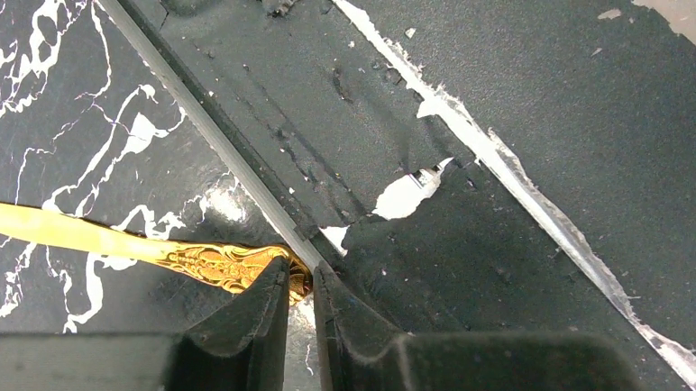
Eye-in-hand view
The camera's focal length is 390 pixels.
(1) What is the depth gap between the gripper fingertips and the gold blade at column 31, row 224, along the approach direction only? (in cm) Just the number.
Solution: 5.2
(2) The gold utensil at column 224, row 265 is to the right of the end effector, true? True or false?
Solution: false
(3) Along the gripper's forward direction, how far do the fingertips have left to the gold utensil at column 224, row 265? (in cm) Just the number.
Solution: 0.8
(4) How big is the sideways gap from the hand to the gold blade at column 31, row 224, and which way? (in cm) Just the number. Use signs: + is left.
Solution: 15.0
